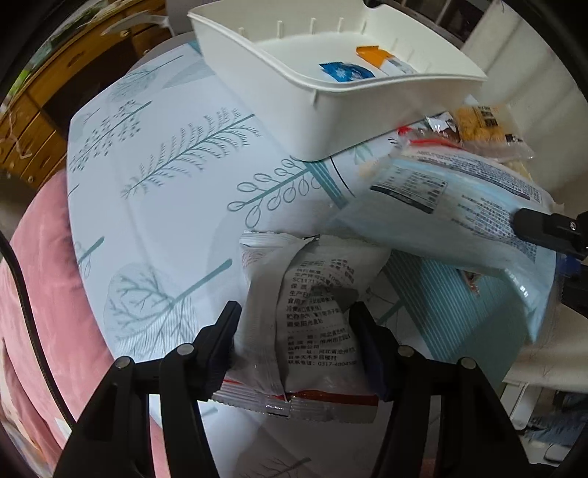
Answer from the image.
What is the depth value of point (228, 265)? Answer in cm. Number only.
14.1
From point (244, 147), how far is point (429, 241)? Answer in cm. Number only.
14.5
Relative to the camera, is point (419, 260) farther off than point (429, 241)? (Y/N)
Y
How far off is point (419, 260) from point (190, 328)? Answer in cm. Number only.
17.0
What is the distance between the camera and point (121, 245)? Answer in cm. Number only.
13.7
